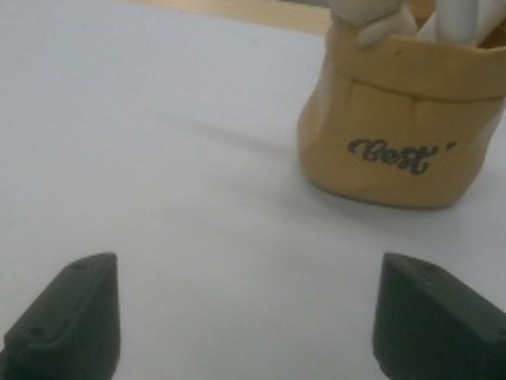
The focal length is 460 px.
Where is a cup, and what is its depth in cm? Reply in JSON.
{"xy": [407, 131], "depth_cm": 17.8}
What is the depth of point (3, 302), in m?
0.189
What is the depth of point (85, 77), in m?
0.303
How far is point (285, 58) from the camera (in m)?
0.307
